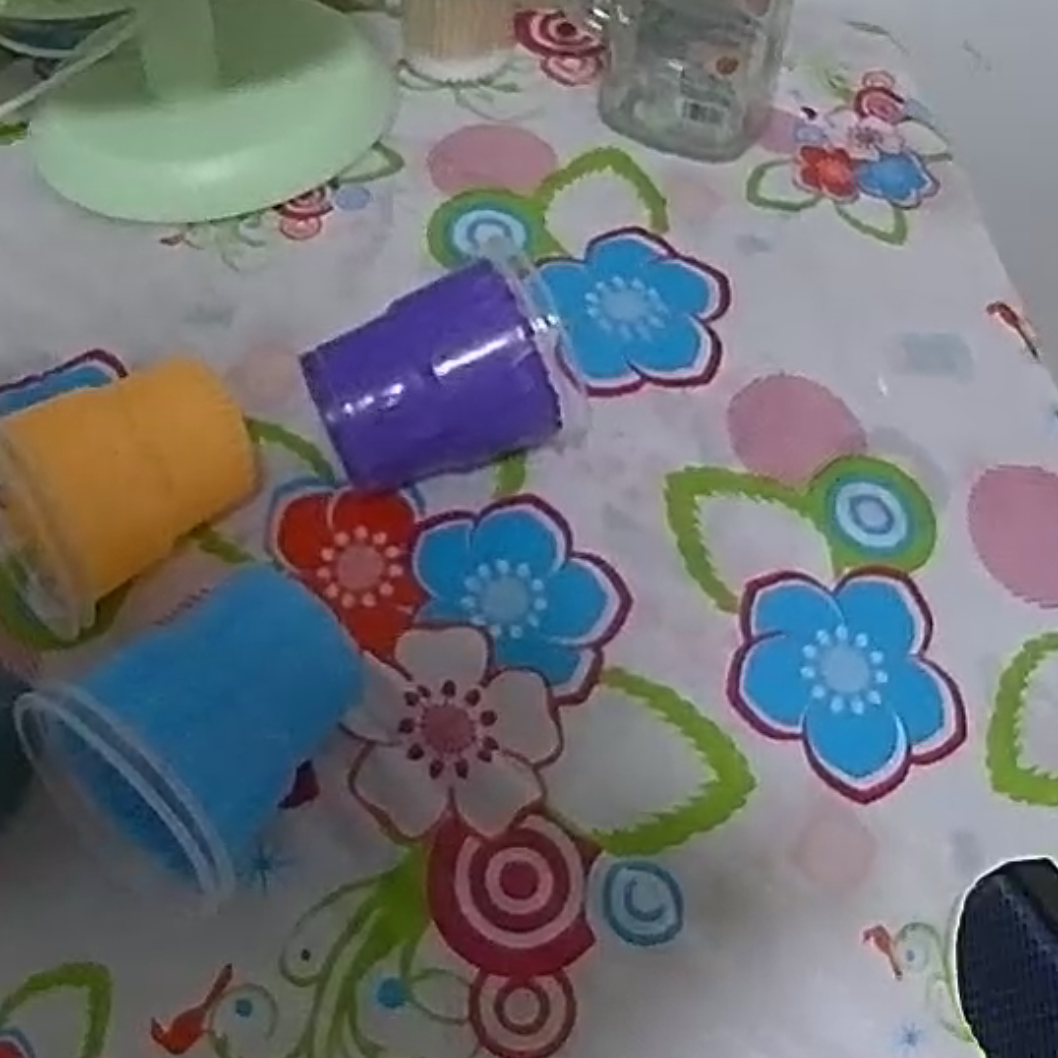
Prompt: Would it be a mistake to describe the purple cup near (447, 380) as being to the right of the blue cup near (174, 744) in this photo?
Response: No

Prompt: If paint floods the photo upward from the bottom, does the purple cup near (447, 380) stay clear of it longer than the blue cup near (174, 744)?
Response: Yes

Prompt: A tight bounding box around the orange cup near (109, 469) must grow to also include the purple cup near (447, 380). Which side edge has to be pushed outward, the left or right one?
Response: Right

